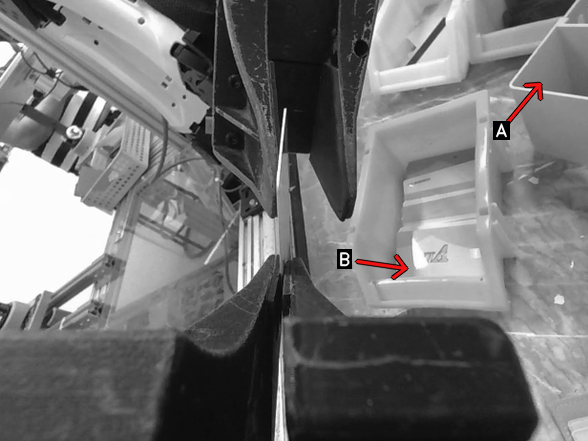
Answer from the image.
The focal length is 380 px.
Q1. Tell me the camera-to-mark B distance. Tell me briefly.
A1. Depth: 359mm.

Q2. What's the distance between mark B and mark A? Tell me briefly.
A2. That's roughly 194mm.

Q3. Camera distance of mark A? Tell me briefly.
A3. Depth: 302mm.

